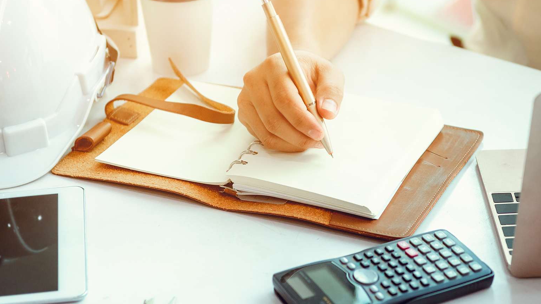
Tell me the distance from the viewpoint to the brown leather notebook cover at 215,197. In millimeters, please. Roughly is fine. Number only.
=> 630
How far does the blank notebook page at 357,154 lie from the point of view of this shot? In millimeters, please. Roughly is fine. Number only.
=> 650
Need the closer of the laptop keyboard at 506,216 and the tan leather strap at 179,108 to the camera.
=> laptop keyboard
In terms of distance to the camera, which is greater: the spot at 407,82 or the writing pen at 295,69?
=> spot at 407,82
What's the as-the-crow-flies distance from the writing pen at 295,69 to the blank notebook page at 357,154? In millimeters, please. Roughly is fine. Number only.
=> 83
